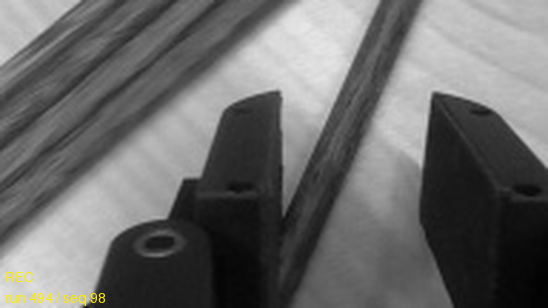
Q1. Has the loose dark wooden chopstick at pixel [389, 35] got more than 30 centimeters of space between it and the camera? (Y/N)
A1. N

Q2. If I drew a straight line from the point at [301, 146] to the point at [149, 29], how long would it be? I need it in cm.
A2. About 3.6 centimeters.

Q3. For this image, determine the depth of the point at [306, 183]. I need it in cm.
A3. Looks like 11.2 centimeters.

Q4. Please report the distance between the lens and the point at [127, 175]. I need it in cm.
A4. The point at [127, 175] sits about 11.4 centimeters away.

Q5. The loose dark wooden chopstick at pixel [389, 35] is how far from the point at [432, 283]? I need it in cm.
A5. About 4.8 centimeters.

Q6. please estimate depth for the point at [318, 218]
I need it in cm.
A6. About 11.1 centimeters.

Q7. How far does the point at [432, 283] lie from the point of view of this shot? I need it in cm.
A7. Somewhere near 10.7 centimeters.

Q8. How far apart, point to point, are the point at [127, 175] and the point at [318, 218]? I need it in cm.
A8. The distance is about 3.5 centimeters.

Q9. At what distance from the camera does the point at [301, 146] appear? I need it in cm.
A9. The depth is 11.6 centimeters.

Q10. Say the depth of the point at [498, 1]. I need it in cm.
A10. Depth: 12.4 centimeters.

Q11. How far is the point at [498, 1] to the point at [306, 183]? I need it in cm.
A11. Close to 5.6 centimeters.

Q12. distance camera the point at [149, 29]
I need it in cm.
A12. I'd estimate 11.7 centimeters.

